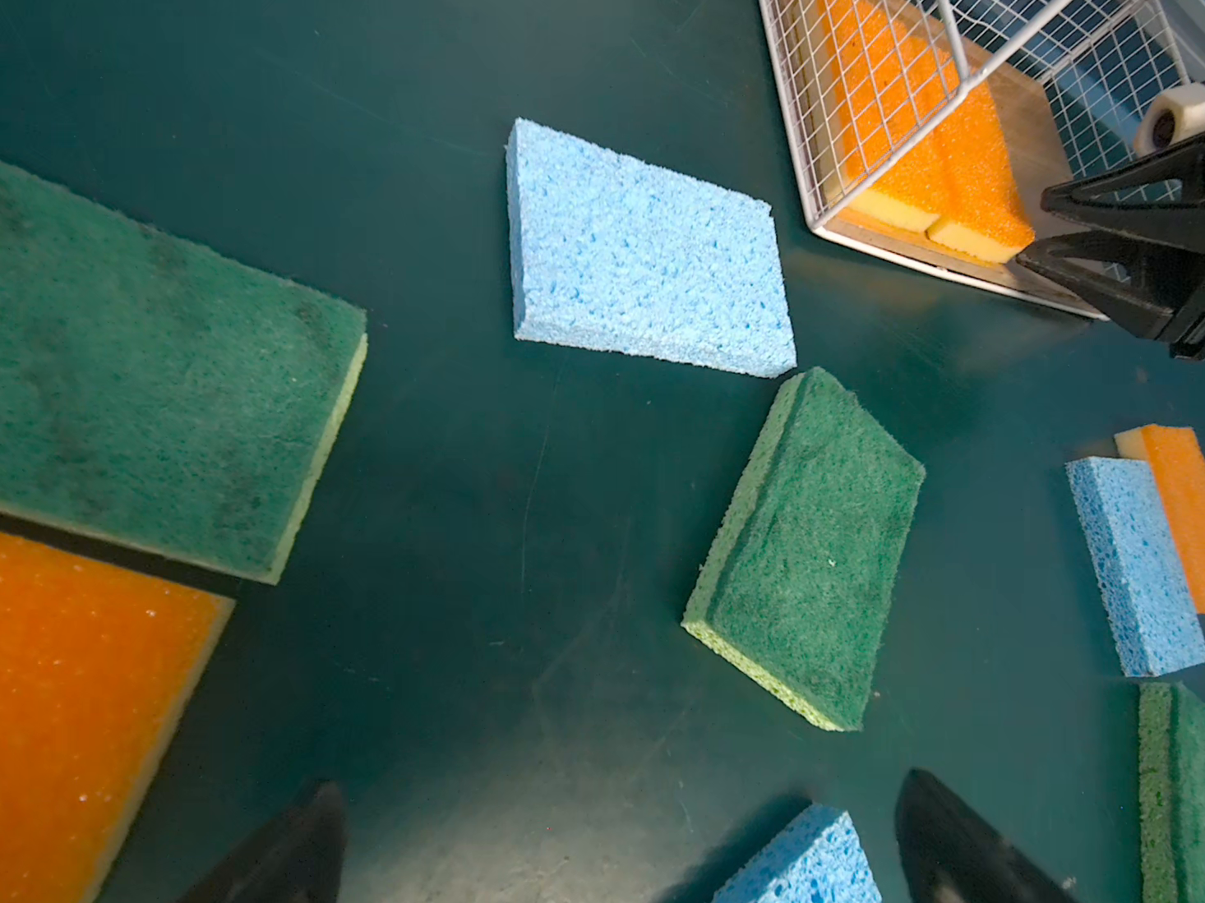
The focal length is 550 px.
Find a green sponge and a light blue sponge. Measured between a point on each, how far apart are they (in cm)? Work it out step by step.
Green sponge: pixel (791, 600), depth ≈ 18.9 cm
Light blue sponge: pixel (807, 877), depth ≈ 17.3 cm
Offset in the image plane ≈ 7.7 cm
Depth offset = 18.9 − 17.3 = 1.6 cm
Straight-line distance = √(offset in the image plane² + depth offset²) = √(7.7² + 1.6²) = 7.9 cm
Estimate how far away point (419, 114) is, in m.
0.191
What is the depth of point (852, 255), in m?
0.280
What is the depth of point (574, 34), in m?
0.232
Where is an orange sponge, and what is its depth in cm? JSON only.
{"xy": [24, 658], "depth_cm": 10.5}
